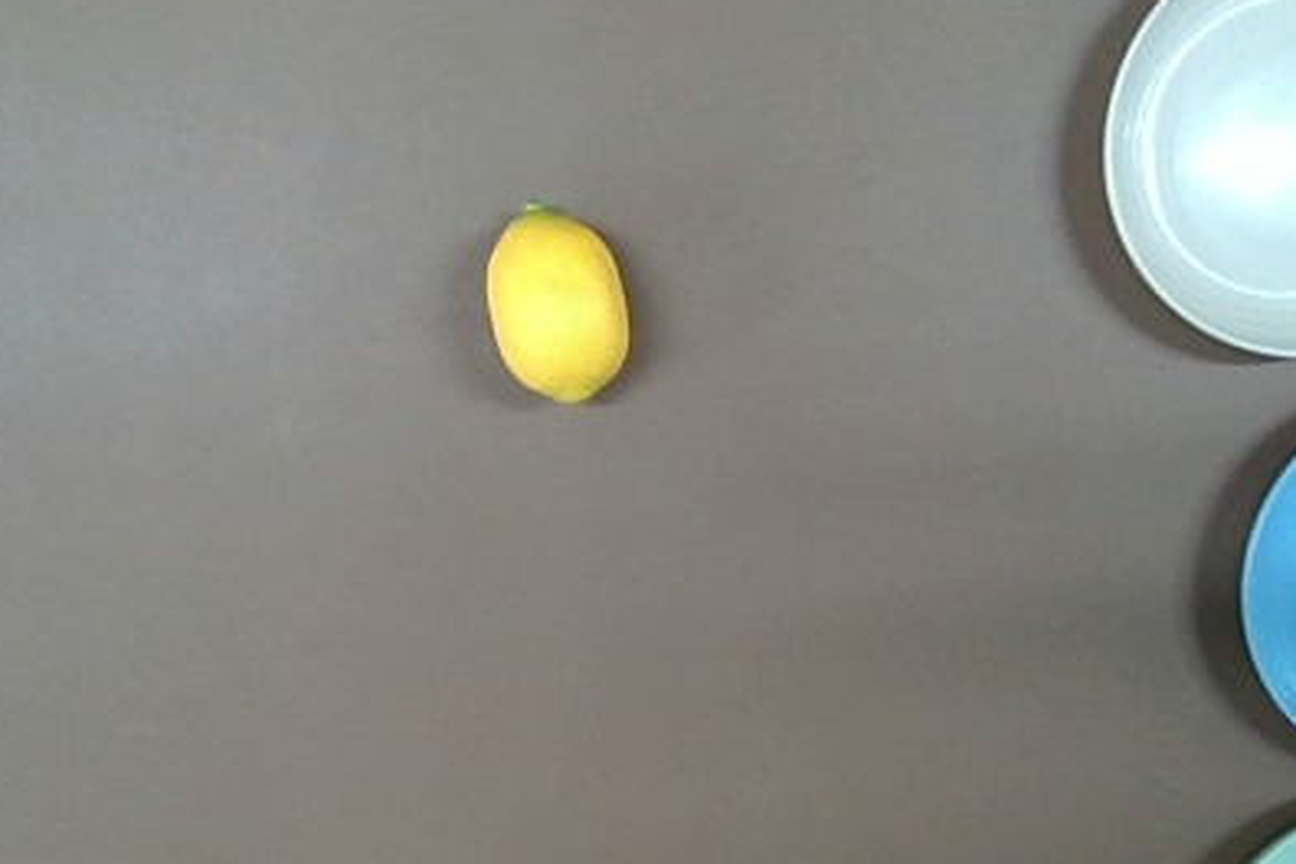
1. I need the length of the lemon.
8.5 centimetres
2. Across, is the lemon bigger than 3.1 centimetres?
yes
